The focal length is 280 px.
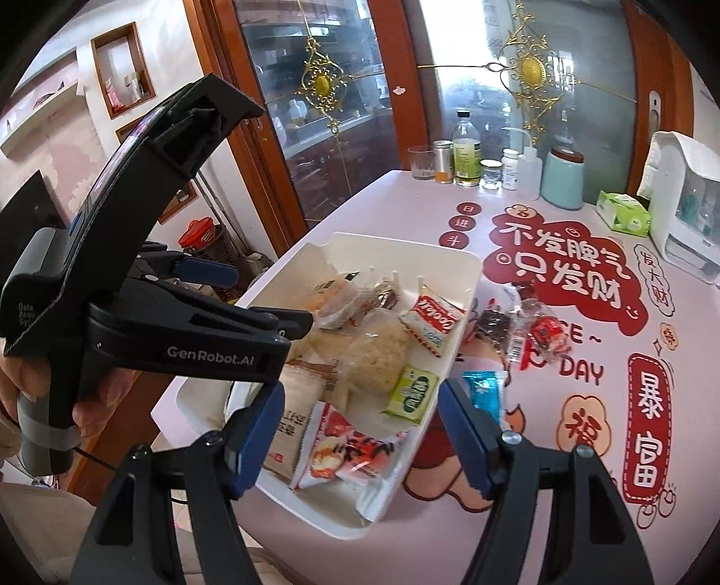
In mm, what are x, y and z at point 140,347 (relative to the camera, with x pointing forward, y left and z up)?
(67, 71, -12)

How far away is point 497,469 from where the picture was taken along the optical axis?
6.7 cm

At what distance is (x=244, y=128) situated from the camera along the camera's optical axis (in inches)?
36.61

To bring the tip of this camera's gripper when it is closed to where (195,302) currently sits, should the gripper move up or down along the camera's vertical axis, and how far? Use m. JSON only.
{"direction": "up", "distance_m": 0.040}

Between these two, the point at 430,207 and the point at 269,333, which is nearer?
the point at 269,333

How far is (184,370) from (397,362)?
0.785 feet

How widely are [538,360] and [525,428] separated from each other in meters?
0.090

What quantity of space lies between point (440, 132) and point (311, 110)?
0.478 m

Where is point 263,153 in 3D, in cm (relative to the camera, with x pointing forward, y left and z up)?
(103.2, 43.8, 69.8)

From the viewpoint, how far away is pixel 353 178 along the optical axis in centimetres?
94.9

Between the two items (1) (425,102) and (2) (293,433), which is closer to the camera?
(2) (293,433)

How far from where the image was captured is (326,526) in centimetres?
15.4

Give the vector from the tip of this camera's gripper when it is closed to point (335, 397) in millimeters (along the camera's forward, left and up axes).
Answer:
(155, 29, -57)

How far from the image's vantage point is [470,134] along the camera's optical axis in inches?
21.01

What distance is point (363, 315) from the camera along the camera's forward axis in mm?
336

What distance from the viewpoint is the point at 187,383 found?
25.8cm

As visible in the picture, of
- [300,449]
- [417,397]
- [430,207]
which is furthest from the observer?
[430,207]

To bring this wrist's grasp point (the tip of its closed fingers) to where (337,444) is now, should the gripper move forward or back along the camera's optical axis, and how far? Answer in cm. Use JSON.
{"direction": "forward", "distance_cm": 8.0}

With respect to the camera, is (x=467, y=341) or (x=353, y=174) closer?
(x=467, y=341)

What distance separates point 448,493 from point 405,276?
11.08 inches

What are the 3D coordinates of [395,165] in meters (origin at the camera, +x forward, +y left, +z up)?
(0.822, -0.114, 0.479)

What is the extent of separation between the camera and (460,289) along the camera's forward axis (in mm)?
345

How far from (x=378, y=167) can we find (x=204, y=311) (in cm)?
91.3

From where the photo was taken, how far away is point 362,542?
194 millimetres

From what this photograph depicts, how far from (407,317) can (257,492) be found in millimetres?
271

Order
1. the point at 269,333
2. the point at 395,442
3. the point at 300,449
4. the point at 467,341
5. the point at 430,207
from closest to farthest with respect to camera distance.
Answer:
the point at 269,333, the point at 395,442, the point at 300,449, the point at 467,341, the point at 430,207

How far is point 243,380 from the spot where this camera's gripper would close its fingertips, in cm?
5.6
